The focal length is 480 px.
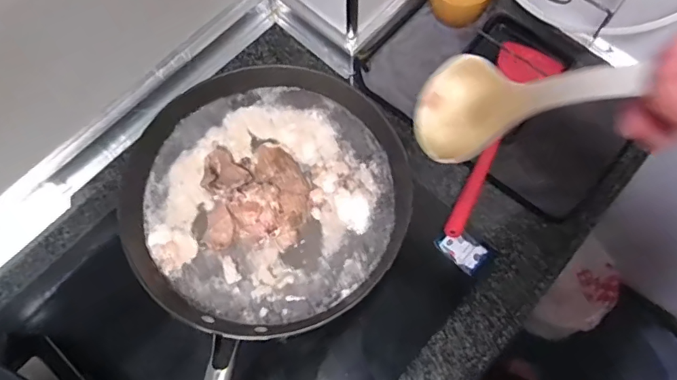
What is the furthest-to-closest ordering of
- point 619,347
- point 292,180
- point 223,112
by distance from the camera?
point 619,347 → point 223,112 → point 292,180

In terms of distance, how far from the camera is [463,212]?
0.619 m

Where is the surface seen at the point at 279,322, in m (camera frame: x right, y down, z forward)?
(-0.061, 0.137, 0.491)

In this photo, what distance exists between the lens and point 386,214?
20.86 inches

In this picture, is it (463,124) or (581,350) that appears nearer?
(463,124)

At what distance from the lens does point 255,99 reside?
58.2 centimetres

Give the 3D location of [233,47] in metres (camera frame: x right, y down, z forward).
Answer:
(-0.161, -0.219, 0.741)

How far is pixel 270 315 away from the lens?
495 mm

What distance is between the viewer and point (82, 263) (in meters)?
0.671

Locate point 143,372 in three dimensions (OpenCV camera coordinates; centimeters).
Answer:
(-27.0, 25.4, 66.2)

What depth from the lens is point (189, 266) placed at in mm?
516

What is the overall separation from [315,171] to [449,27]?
1.245 feet

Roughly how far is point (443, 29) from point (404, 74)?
107mm

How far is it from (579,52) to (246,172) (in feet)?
1.725

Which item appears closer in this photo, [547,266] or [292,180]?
[292,180]

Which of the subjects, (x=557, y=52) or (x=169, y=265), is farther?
(x=557, y=52)

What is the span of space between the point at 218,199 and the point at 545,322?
0.984m

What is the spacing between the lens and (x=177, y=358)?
695mm

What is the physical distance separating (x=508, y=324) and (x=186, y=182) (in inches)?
17.15

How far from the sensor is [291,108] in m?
0.575

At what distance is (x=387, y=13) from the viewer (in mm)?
742

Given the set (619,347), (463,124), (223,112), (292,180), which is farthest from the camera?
(619,347)

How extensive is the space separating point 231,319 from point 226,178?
0.504ft
